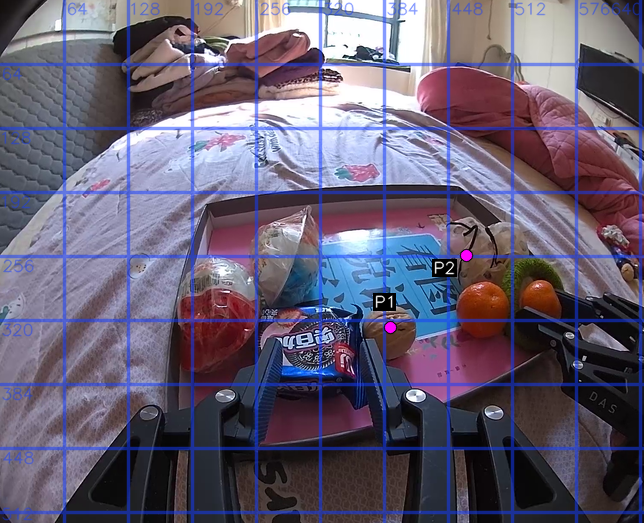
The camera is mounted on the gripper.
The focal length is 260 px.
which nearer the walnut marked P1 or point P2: The walnut marked P1.
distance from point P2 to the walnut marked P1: 4 in.
